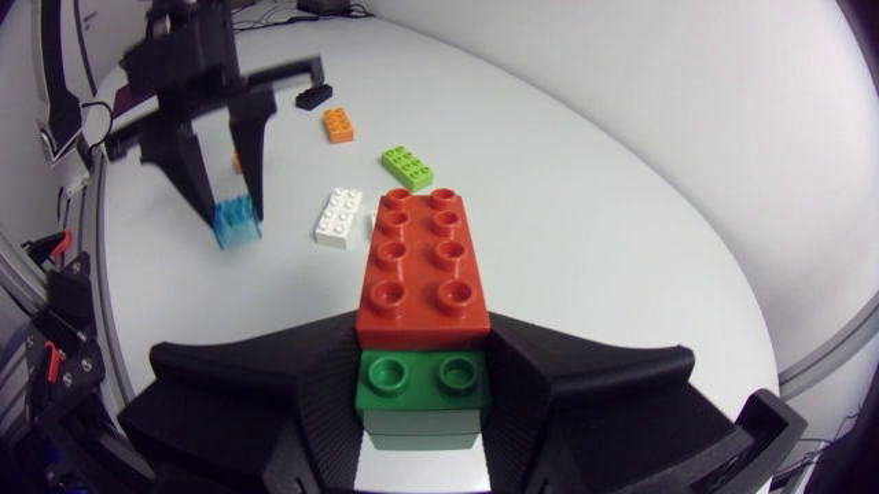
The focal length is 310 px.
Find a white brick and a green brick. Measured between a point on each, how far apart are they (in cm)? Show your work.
White brick: at (338, 217), depth: about 29.9 cm
Green brick: at (422, 391), depth: about 6.5 cm
Difference across the image: about 10.0 cm
Depth difference = 29.9 - 6.5 = 23.4 cm
Distance = sqrt(difference across the image^2 + depth difference^2) = sqrt(10.0^2 + 23.4^2) = 25.4 cm
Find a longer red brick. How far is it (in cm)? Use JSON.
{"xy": [422, 268], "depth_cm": 8.5}
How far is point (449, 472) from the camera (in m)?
0.186
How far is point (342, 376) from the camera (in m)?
0.063
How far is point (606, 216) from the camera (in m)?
0.401
